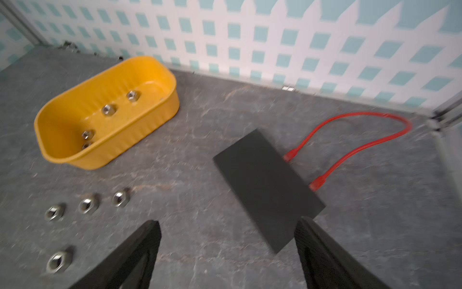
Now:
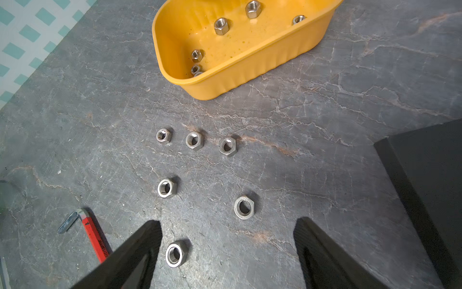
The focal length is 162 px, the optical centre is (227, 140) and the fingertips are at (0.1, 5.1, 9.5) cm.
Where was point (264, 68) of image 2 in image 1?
[142, 134]
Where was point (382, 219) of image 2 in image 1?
[225, 206]
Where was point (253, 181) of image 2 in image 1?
[144, 218]
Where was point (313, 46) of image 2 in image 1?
[173, 114]
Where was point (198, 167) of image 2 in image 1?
[94, 228]
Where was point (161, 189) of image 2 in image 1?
[52, 265]
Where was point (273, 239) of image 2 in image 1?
[163, 255]
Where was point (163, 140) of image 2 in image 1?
[53, 216]
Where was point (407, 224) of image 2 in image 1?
[236, 203]
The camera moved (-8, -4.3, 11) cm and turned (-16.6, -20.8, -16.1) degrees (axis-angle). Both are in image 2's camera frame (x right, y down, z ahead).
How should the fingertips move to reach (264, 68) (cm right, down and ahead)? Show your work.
Match in image 1: (142, 134)
Lens distortion: small
Without the rotation = (142, 134) rotated by (16.6, 20.8, 16.1) degrees = (215, 74)
Disparity in x = 215 - 264 = -49 px
Pixels from centre = 215 - 227 = -12 px
Depth = (focal length * move right - pixels from centre * move ahead) / disparity = (162 * (-8) - (-12) * 11) / (-49) = (-1296 - (-132)) / (-49) = -1164 / (-49) = 23.8 cm
Right of the camera ~ 5.5 cm
Down from the camera ~ -9.9 cm
From the fingertips = (right, down, depth) - fingertips = (5.5, -9.9, 23.8) - (0.1, 5.1, 9.5) = (5.4, -15.0, 14.3) cm
Is that point where the fingertips would close? no
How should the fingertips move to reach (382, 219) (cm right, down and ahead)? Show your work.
Match in image 1: (225, 206)
Lens distortion: small
Without the rotation = (225, 206) rotated by (16.6, 20.8, 16.1) degrees = (272, 163)
Disparity in x = 272 - 382 = -110 px
Pixels from centre = 272 - 227 = 45 px
Depth = (focal length * move right - pixels from centre * move ahead) / disparity = (162 * (-8) - 45 * 11) / (-110) = (-1296 - 495) / (-110) = -1791 / (-110) = 16.3 cm
Right of the camera ~ 15.6 cm
Down from the camera ~ 7.5 cm
From the fingertips = (right, down, depth) - fingertips = (15.6, 7.5, 16.3) - (0.1, 5.1, 9.5) = (15.5, 2.4, 6.8) cm
Is that point where the fingertips would close? no
